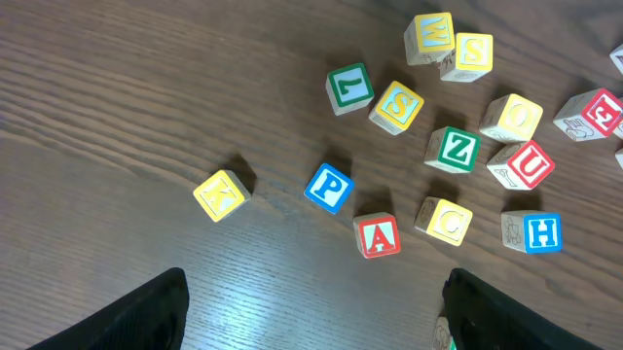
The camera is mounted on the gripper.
Input: With 12 o'clock as straight ahead, which is closer to the direction of the blue block near <541, 224> for a viewer at the camera looking where it looks: 9 o'clock or 3 o'clock?
Output: 3 o'clock
Input: Treating the image as a 2D array with row 0 at the bottom, is the cube near <401, 102> in a higher-numbered row than the blue block near <541, 224>?
Output: yes
Input: When handing tools across in bottom-to-top image order, which of the blue block near <541, 224> or the cube near <401, 102> passes over last?
Output: the cube
Input: With x increasing rightward in the image, would sorting the list [the blue block near <541, 224>, the cube near <401, 102>] by ascending x leave it unchanged?
Output: no
